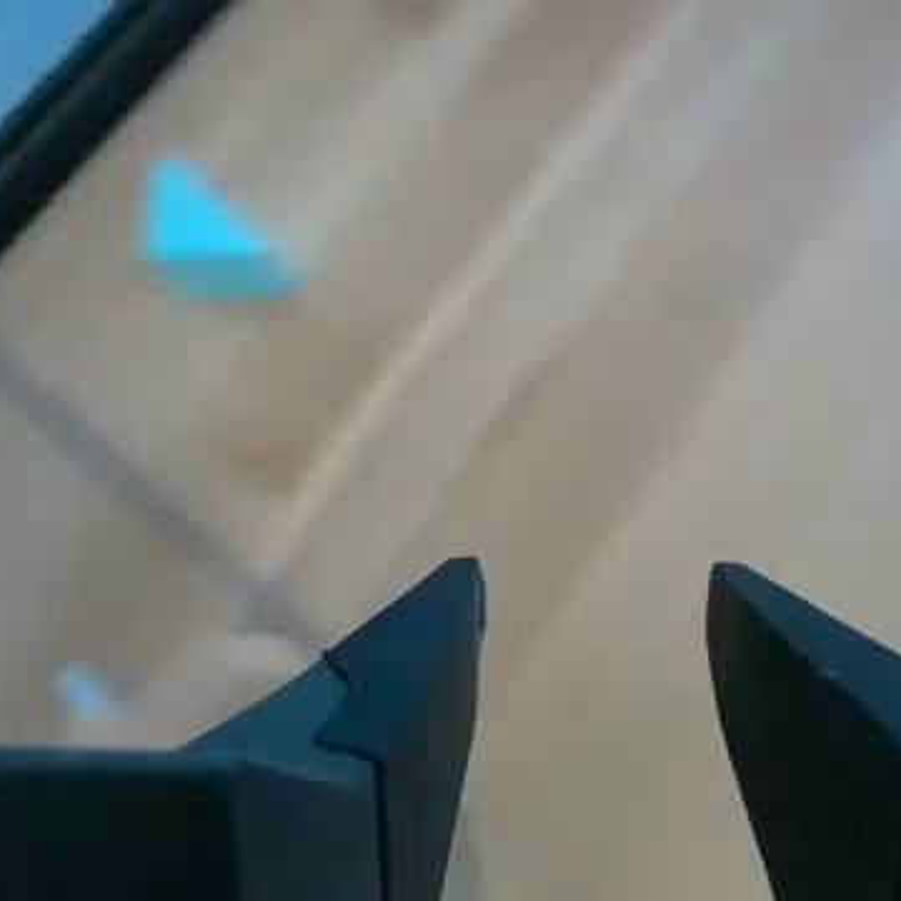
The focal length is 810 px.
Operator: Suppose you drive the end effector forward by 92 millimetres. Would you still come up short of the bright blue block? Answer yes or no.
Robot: Yes
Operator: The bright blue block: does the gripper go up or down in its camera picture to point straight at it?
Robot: In the picture, up.
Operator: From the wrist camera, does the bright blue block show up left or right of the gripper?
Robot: It's left for the bright blue block.
